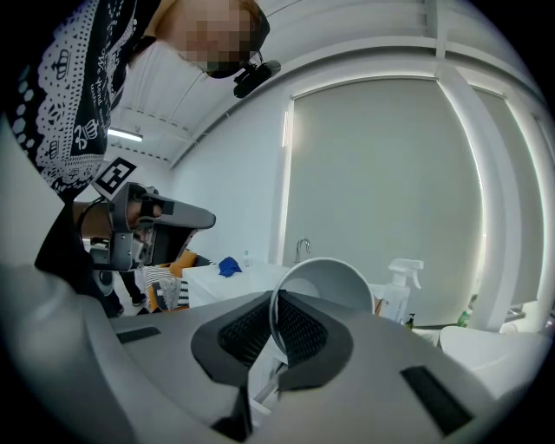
In three-dimensional space, how far apart are pixel (323,230) and pixel (303,173)? [centimetres] Round it. Don't use digits.
Forty-eight centimetres.
depth of pixel (286,297)
[centimetres] Round it. Don't use digits.
Nine centimetres.
I need to know which of pixel (266,269) and pixel (242,128) is farther from the camera.
Pixel (242,128).
What is the distance between the camera and pixel (323,230)? [centimetres] Round it. Don't use digits.
Eighty-eight centimetres.
Pixel (303,173): less than 40 centimetres from camera? (Y/N)
N.
For pixel (368,124) and pixel (381,305), which is farther from the camera?
Pixel (368,124).
Q: distance between pixel (368,124) and pixel (286,297)? [centimetres] Round it. Don't use digits.
One hundred twenty-four centimetres.
